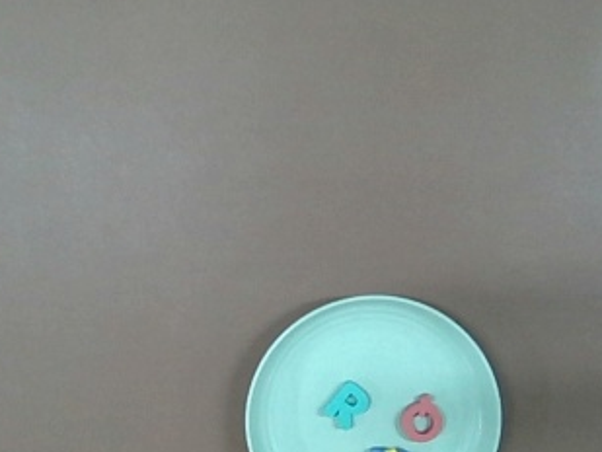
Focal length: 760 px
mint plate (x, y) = <302, 447>
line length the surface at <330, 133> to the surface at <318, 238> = 0.081 m.
